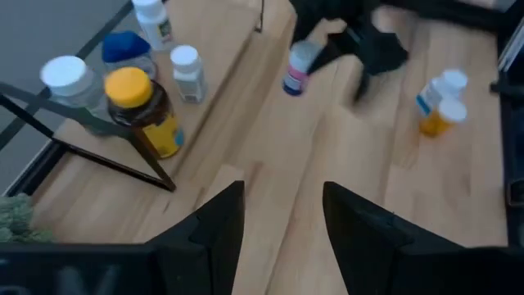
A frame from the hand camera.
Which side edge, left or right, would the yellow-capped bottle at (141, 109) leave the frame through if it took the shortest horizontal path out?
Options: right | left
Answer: left
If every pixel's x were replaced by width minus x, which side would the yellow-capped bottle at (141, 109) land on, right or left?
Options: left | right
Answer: right
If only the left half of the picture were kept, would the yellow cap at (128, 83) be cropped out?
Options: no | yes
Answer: no
